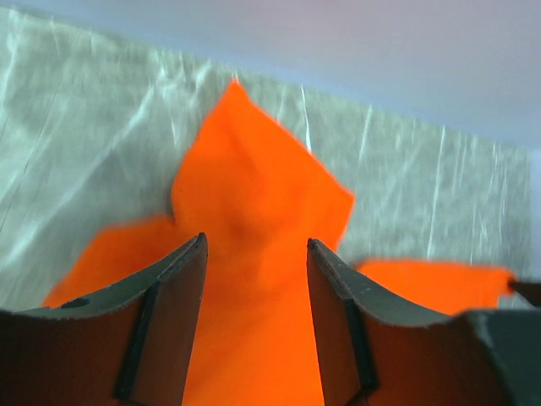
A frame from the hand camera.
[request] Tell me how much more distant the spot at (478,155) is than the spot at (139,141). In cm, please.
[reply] 28cm
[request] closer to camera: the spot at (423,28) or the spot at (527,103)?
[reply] the spot at (423,28)
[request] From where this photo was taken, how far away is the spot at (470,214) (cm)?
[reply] 46cm
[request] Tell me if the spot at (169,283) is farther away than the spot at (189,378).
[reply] no
